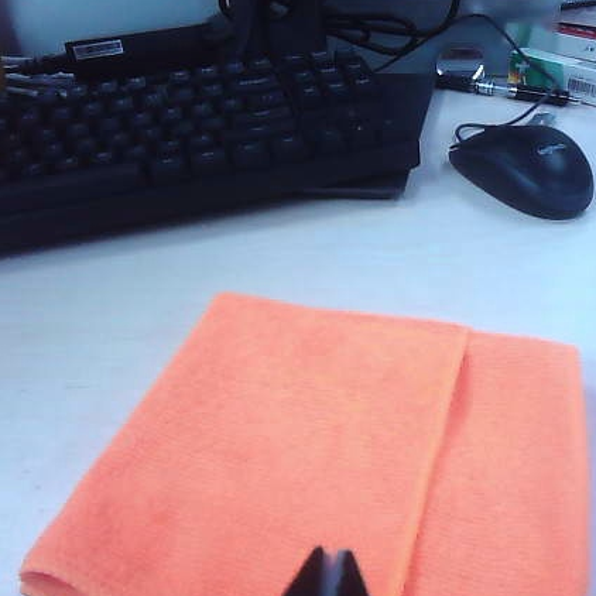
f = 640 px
If this photo were printed on thin paper and held up to a light, would the black mouse look to the right or left of the rag when seen from the front? right
If a push sent the black mouse sliding away from the rag, which direction would it head from the camera's viewpoint, left or right? right
If the gripper always grabs whichever remaining object is closest to the camera, would it grab the rag later than the black mouse? no
Suppose a radar at the camera lens pinged once. Would the echo off the rag arrive after the echo off the black mouse? no
Rejecting the object shown higher in the frame, which of the rag or the black mouse would be chosen? the rag
